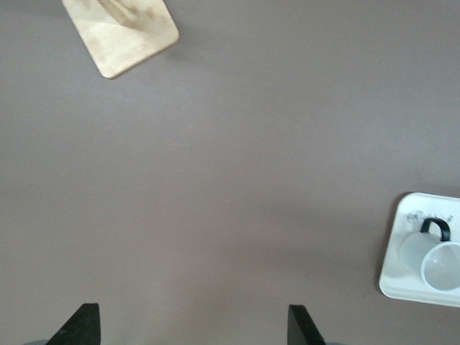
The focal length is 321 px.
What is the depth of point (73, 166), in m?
0.630
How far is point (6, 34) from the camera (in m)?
0.588
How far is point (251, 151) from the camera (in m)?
0.617
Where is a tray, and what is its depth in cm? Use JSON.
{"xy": [402, 282], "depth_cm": 65.5}
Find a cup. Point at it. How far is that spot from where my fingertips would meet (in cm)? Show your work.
Where the fingertips would meet: at (193, 322), depth ≈ 16.4 cm
Cup: at (446, 266), depth ≈ 59.0 cm
Forward = object depth - fingertip depth = 59.0 - 16.4 = 42.6 cm
Right of the fingertips ≈ 44.4 cm
Down from the fingertips ≈ 5.8 cm
Straight-line distance = √(forward² + right² + down²) = √(42.6² + 44.4² + 5.8²) = 61.8 cm
